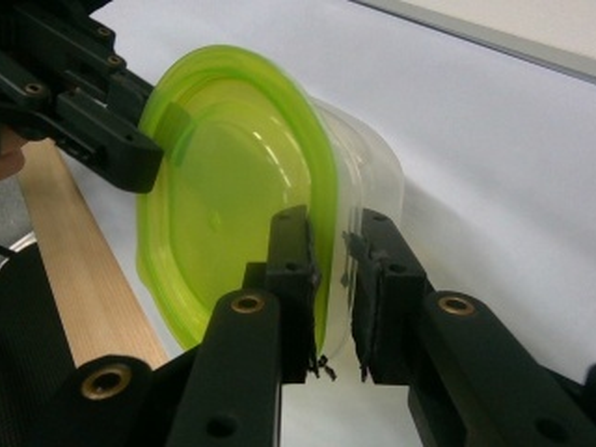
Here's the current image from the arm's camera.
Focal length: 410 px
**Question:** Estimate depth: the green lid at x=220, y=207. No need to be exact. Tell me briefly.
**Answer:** Approximately 14 centimetres.

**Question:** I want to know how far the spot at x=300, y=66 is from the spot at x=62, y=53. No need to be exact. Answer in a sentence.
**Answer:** I'd say 15 centimetres.

